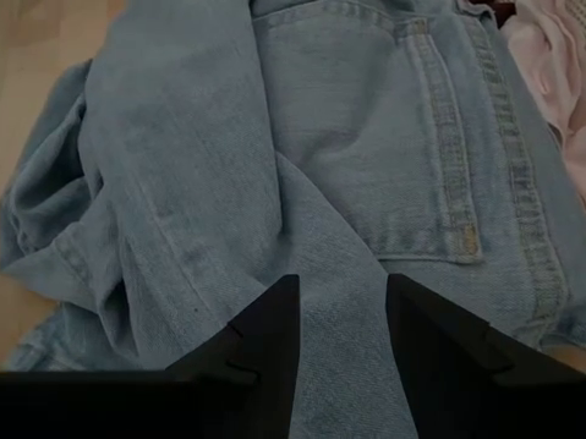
For a grab at the centre of this view, which way should the robot correct to get the pale pink-white garment at (562, 72), right or left? Answer: right
For a person standing where the camera is and facing the same way, which hand, right or left, is farther from the pale pink-white garment at (562, 72)? Answer: left
